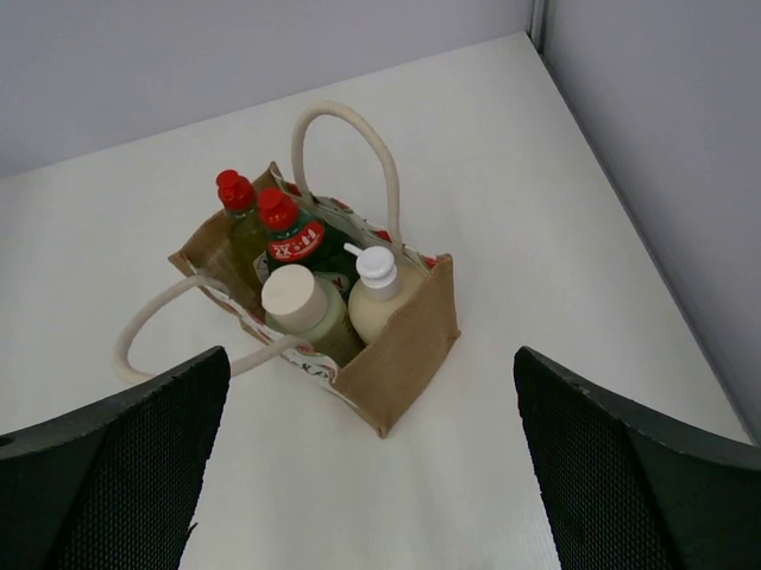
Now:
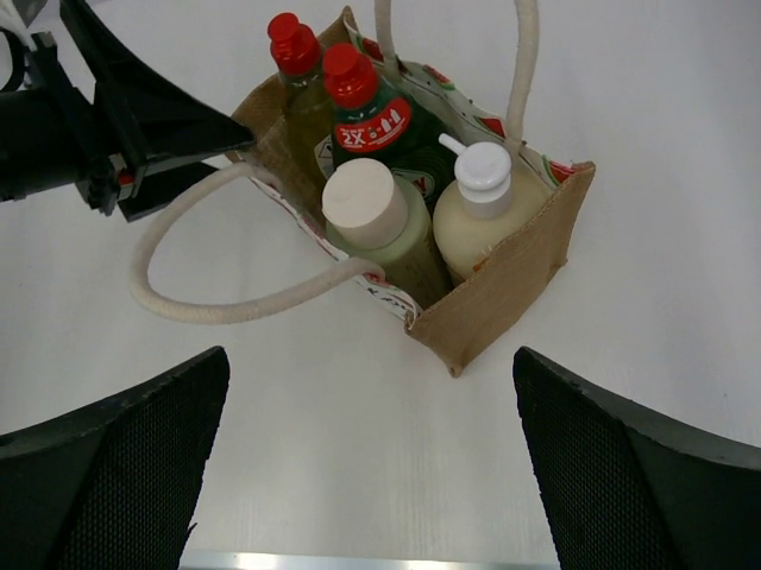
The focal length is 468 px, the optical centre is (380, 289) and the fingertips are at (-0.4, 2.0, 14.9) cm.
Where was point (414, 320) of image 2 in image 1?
[335, 375]
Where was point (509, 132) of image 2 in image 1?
[393, 238]
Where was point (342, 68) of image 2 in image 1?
[271, 203]
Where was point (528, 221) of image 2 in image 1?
[411, 297]
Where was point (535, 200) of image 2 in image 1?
[417, 283]
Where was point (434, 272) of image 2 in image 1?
[354, 348]
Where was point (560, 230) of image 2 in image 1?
[445, 307]
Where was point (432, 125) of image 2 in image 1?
[340, 238]
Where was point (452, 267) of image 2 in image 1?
[365, 341]
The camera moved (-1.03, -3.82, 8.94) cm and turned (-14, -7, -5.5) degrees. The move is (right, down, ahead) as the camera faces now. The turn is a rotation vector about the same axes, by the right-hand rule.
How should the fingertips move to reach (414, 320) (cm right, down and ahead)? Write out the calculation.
In image 1: (335, 375)
Lens distortion: small
With the camera's turn undone = (335, 375) rotated by (14, 7, 5.5) degrees = (390, 258)
Parallax in y = 258 - 320 = -62 px
Pixels from centre = 258 - 289 = -31 px
Depth = (focal length * move down - pixels from centre * move ahead) / parallax = (468 * (-3.82) - (-31) * 8.94) / (-62) = (-1787.76 - (-277.14)) / (-62) = -1510.62 / (-62) = 24.4 cm
Right of the camera = (x - centre x) * depth / focal length = (414 - 380) * 24.4 / 468 = 1.8 cm
Down from the camera = (y - centre y) * depth / focal length = (320 - 289) * 24.4 / 468 = 1.6 cm
From the fingertips = (right, down, depth) - fingertips = (1.8, 1.6, 24.4) - (-0.4, 2.0, 14.9) = (2.2, -0.4, 9.5) cm
Between the fingers? no
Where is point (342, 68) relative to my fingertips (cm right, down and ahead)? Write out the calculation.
In image 1: (271, 203)
Lens distortion: small
With the camera's turn undone = (271, 203) rotated by (14, 7, 5.5) degrees = (339, 72)
Parallax in y = 72 - 68 = 4 px, too small to triangulate
Estimated depth ≈ 24.8 cm
Right of the camera = (x - centre x) * depth / focal length = (342 - 380) * 24.8 / 468 = -2.0 cm
Down from the camera = (y - centre y) * depth / focal length = (68 - 289) * 24.8 / 468 = -11.7 cm
From the fingertips = (right, down, depth) - fingertips = (-2.0, -11.7, 24.8) - (-0.4, 2.0, 14.9) = (-1.6, -13.7, 9.9) cm
Between the fingers? no
